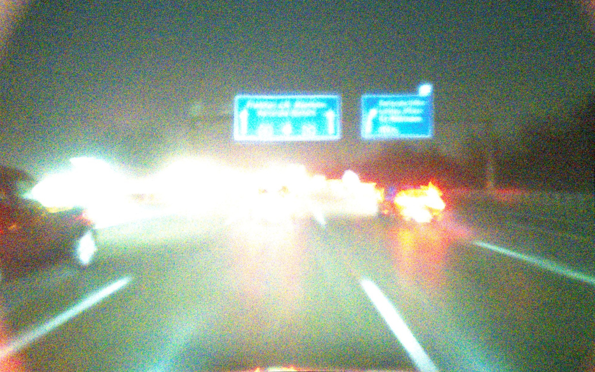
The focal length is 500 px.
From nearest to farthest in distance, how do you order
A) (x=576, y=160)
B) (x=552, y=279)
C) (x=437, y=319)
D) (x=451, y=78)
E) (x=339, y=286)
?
(x=437, y=319) < (x=339, y=286) < (x=552, y=279) < (x=576, y=160) < (x=451, y=78)

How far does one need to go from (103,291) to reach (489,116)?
42.8 meters

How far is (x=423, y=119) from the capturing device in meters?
43.9

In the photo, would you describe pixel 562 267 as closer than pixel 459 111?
Yes

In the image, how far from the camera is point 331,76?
43403 millimetres

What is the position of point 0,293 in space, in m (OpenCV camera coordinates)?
(-3.91, 1.36, 6.49)

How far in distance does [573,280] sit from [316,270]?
430 centimetres

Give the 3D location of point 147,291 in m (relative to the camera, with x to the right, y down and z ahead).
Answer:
(-2.15, 1.44, 6.96)

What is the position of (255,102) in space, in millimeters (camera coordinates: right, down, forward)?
(-4112, -6724, 43724)

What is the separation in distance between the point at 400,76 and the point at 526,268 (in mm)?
36183

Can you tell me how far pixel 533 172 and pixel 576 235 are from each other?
107 ft

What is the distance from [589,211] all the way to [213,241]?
23.2 m

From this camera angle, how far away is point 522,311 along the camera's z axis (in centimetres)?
623

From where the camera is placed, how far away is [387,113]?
4387 centimetres

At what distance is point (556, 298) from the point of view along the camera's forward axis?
6.93 metres

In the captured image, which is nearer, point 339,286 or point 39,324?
point 39,324

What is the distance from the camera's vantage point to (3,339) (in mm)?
4958

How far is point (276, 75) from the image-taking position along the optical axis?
4338cm

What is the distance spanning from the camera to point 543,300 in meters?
6.91

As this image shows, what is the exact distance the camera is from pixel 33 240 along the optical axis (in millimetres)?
6739

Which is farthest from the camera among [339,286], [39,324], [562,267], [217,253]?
[217,253]

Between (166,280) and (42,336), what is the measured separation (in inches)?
111

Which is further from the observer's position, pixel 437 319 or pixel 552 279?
pixel 552 279
